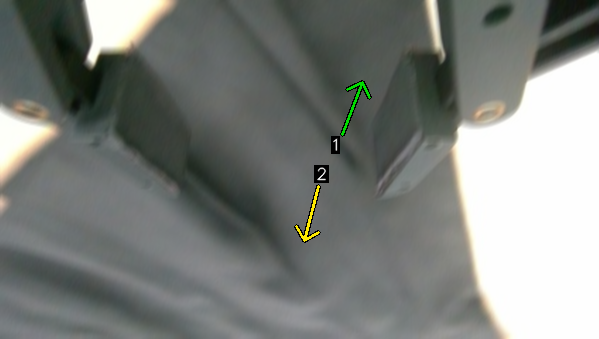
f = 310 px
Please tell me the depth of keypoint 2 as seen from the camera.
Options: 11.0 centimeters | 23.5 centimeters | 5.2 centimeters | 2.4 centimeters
23.5 centimeters
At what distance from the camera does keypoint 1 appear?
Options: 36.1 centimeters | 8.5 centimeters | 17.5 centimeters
17.5 centimeters
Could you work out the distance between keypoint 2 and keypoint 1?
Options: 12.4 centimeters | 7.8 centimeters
12.4 centimeters
